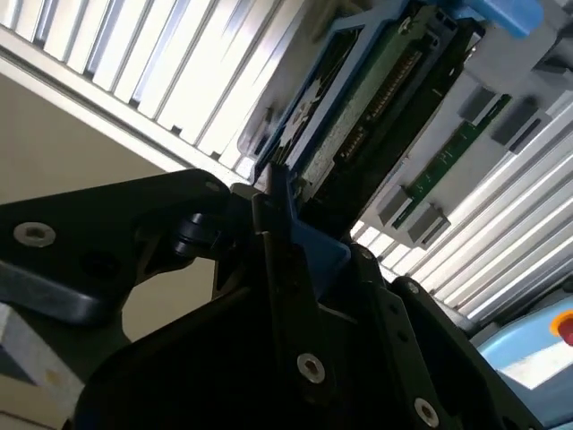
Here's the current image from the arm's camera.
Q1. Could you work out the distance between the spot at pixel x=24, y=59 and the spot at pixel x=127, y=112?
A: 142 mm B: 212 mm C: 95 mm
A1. C

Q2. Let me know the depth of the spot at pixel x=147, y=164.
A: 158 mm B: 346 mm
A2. B

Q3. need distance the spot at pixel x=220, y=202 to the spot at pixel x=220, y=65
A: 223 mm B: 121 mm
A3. A

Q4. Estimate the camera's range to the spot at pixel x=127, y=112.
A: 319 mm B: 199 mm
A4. A

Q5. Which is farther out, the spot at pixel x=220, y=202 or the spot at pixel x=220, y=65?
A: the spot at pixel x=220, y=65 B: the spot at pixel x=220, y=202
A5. A

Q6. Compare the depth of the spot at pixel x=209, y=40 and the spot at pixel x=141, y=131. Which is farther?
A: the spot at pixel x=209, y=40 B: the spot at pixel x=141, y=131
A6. B

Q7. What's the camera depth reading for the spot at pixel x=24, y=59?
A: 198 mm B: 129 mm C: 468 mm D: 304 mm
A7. D

